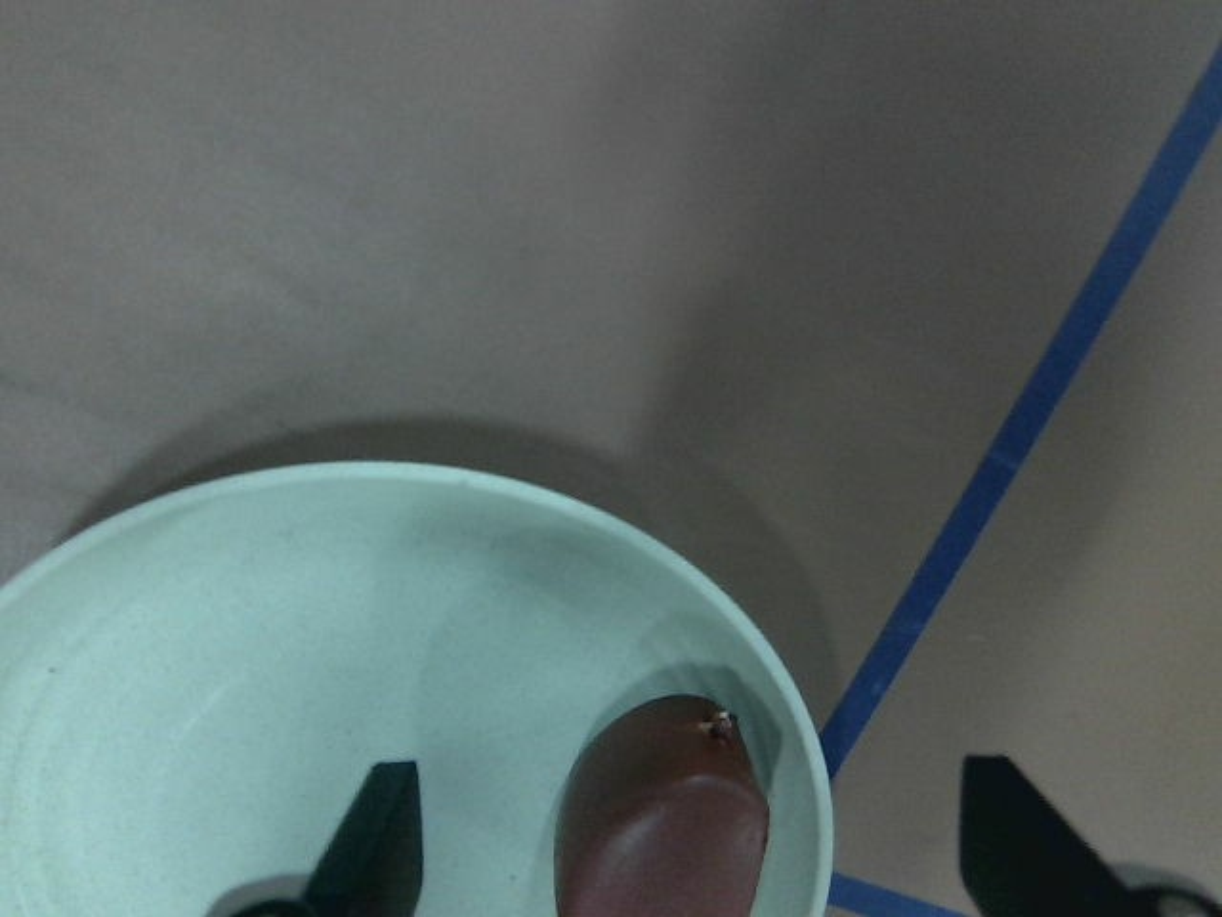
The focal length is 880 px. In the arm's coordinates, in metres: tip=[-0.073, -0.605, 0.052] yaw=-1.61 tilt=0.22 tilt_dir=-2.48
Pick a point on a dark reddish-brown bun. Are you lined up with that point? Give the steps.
Dark reddish-brown bun: pixel (663, 822)
Spot straight below the gripper: (641, 659)
Offset right in the picture ≈ -0.001 m
Offset up in the picture ≈ -0.018 m
Picture right, in the arm's axes = (cos(yaw), sin(yaw)) = (cos(-1.61), sin(-1.61)) = (-0.039, -0.999)
Picture up, in the arm's axes = (-sin(yaw), cos(yaw)) = (0.999, -0.039)
Move = offset right * picture right + offset up * picture up = -0.001 * (-0.039, -0.999) + (-0.018) * (0.999, -0.039) = (-0.018, 0.002) m
New position = tip + move = (-0.073, -0.605) + (-0.018, 0.002) = (-0.091, -0.603) m
Distance to move = sqrt((-0.018)^2 + 0.002^2) = 0.018 m
Lined up (within 0.02 m)? 0.018 < 0.02, so yes
